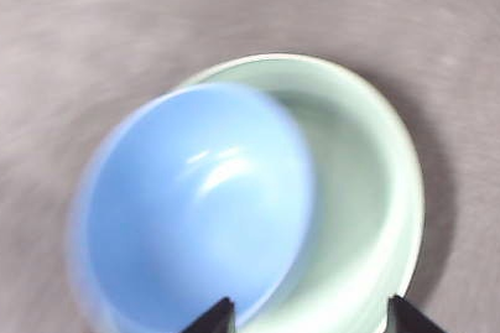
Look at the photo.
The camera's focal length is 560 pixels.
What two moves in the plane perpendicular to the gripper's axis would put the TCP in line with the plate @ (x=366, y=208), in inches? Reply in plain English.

The sideways and vertical offset from the gripper's axis to the plate @ (x=366, y=208) is 1.2 in to the right and 1.8 in down.

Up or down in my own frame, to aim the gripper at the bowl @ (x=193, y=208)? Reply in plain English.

In the gripper frame, the vertical direction toward the bowl @ (x=193, y=208) is down.

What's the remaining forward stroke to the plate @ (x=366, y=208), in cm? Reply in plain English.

To be level with the plate @ (x=366, y=208), the gripper must still advance 16.2 cm.

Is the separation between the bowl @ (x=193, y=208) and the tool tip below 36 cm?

yes

